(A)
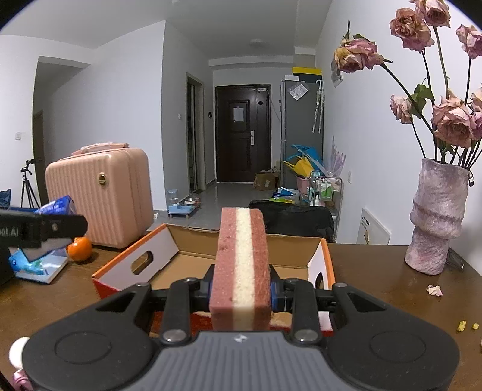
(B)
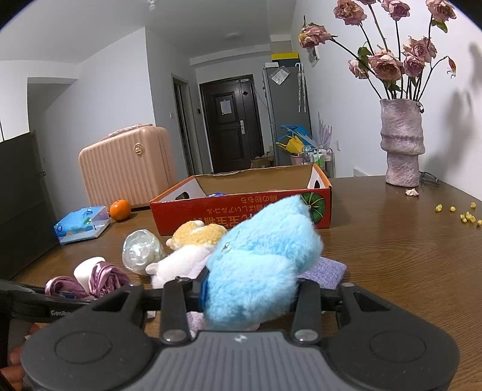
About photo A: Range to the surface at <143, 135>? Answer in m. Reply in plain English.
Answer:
Close to 2.56m.
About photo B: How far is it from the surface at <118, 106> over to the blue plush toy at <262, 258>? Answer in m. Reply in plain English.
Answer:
They're about 3.35m apart.
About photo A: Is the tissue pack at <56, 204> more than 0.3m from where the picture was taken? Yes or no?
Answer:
no
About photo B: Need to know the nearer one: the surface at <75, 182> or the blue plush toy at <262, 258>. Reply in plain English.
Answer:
It's the blue plush toy at <262, 258>.
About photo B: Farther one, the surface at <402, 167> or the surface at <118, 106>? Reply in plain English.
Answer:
It's the surface at <118, 106>.
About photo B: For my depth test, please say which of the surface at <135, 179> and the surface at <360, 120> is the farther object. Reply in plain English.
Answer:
I think the surface at <360, 120>.
